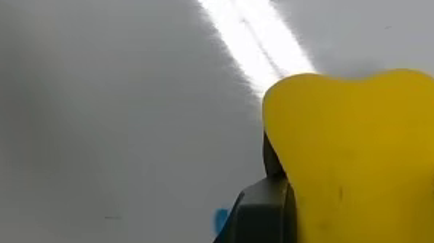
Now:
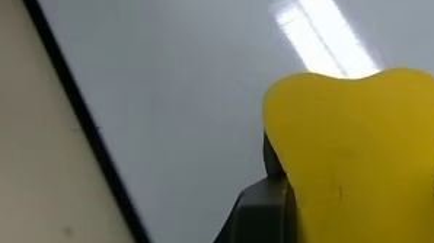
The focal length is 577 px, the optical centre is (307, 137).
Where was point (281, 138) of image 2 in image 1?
moved
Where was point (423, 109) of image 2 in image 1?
moved
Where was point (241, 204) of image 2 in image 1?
on the gripper
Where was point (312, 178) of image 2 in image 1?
moved
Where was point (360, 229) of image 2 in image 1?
moved
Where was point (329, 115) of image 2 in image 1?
moved
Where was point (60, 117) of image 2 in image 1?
out of view
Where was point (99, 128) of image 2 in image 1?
out of view
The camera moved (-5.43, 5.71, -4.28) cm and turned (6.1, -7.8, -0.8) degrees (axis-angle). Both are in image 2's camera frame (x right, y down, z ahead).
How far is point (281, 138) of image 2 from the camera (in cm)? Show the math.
Match in image 1: it moved, so can't triangulate
Depth by eye ≈ 10.0 cm
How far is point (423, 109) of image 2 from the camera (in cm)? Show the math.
Match in image 1: it moved, so can't triangulate
Depth by eye ≈ 10.3 cm
